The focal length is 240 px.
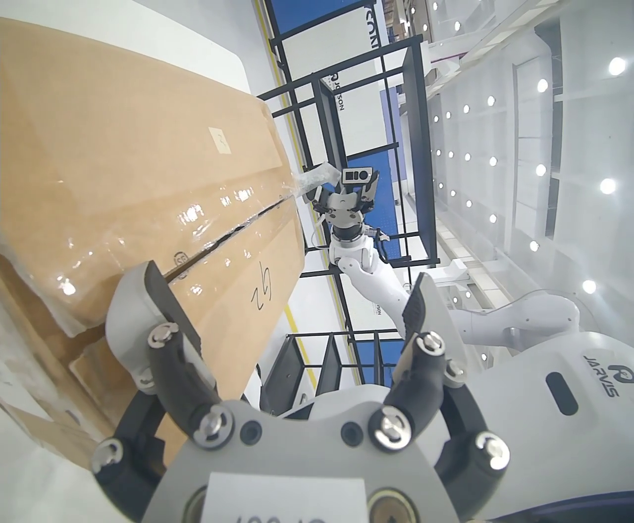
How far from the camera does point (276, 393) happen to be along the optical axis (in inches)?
64.30

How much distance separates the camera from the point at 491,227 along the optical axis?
15.194 feet

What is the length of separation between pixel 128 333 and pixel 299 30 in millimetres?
3304

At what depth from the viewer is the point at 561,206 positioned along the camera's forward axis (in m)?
3.667

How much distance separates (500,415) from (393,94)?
9.672 feet

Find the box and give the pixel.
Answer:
[124, 163]

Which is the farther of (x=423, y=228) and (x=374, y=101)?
(x=374, y=101)

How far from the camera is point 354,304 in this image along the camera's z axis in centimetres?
350.2

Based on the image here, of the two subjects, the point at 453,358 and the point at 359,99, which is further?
the point at 359,99

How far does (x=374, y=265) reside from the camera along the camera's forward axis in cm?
51.6

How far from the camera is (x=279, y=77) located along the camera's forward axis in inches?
98.78

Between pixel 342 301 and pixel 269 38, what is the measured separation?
3.275 meters

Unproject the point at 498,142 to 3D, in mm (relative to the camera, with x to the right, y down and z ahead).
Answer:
(3646, -2289, 4191)

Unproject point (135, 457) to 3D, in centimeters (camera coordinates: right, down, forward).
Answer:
(-5.0, 5.7, 6.5)

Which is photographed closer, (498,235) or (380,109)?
(380,109)

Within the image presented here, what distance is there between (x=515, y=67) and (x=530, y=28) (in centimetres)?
59.4

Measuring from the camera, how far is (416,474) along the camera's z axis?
48 millimetres

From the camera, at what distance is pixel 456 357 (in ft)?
0.269
